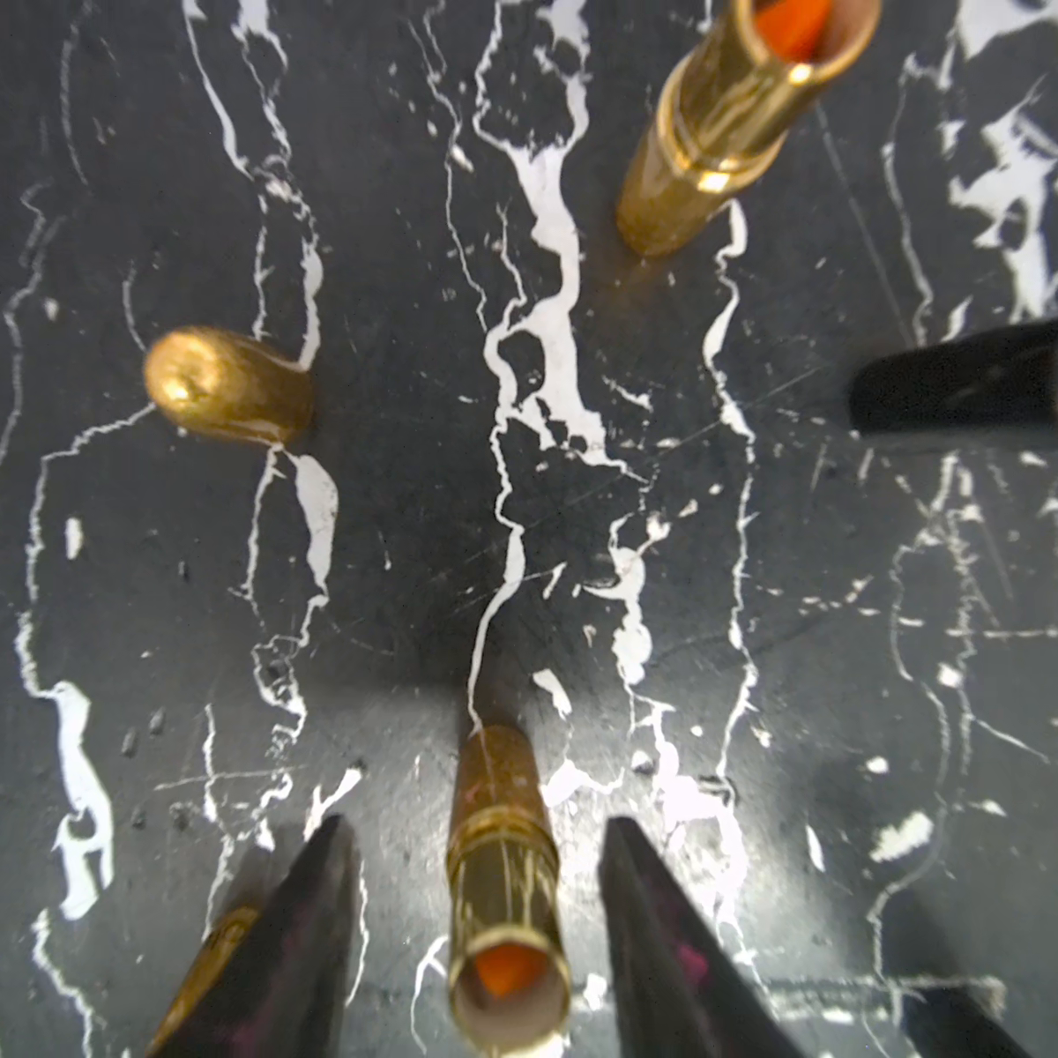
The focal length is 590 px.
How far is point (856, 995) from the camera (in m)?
0.137
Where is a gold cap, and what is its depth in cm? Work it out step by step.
Position in the image: (219, 380)
Edges: (218, 435), (240, 335)
Size in pixels = sqrt((240 - 218)^2 + (435 - 335)^2) = 102 px
Real size: about 1.6 cm
Depth = focal length * real size / size in pixels = 590 * 1.6 / 102 = 9.3 cm
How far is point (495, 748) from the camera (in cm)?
12.2
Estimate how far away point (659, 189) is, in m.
0.099
